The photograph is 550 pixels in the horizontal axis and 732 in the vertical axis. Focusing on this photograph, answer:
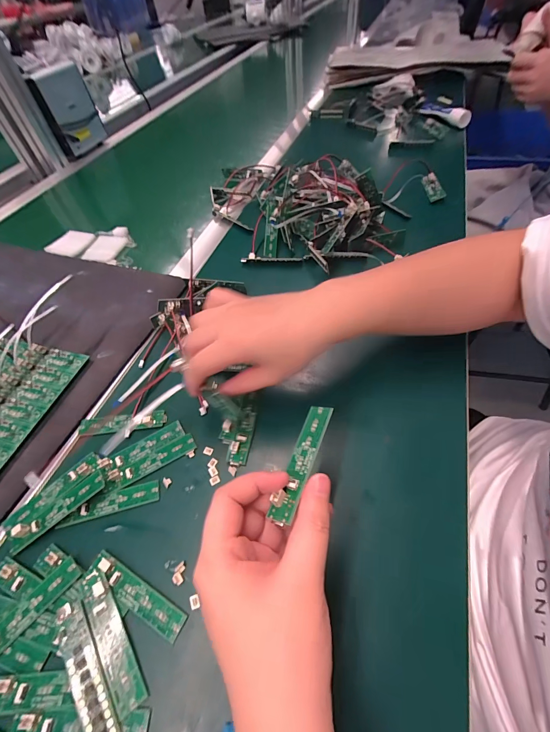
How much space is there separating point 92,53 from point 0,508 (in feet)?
6.048

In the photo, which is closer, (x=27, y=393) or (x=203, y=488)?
(x=203, y=488)

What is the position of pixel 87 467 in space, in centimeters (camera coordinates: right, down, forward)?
(-16.6, 9.0, 28.2)

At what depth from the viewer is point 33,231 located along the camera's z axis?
78.5cm

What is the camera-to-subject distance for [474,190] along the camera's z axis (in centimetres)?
73.2

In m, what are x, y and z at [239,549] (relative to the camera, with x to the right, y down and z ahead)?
(-0.018, 0.094, 0.163)

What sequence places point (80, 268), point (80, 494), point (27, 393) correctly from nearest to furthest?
point (80, 494) → point (27, 393) → point (80, 268)

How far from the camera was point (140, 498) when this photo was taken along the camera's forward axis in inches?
10.60

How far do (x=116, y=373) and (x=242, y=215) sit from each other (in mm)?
320

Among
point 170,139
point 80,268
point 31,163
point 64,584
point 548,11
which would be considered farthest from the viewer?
point 170,139

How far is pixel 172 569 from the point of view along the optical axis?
9.38 inches

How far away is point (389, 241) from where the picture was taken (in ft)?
1.450

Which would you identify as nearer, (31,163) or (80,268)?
(80,268)

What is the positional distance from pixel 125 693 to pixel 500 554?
27.7 centimetres

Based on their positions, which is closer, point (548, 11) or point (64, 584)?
point (64, 584)

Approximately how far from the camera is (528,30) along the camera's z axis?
1.781 ft

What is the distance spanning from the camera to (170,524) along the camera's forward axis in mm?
258

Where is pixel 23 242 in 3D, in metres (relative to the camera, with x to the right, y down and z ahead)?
(-0.623, -0.307, 0.790)

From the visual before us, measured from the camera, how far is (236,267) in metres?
0.450

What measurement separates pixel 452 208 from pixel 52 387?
1.960ft

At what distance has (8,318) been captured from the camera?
419mm

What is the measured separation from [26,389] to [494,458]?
49.5cm

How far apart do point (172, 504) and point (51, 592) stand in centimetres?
9.6
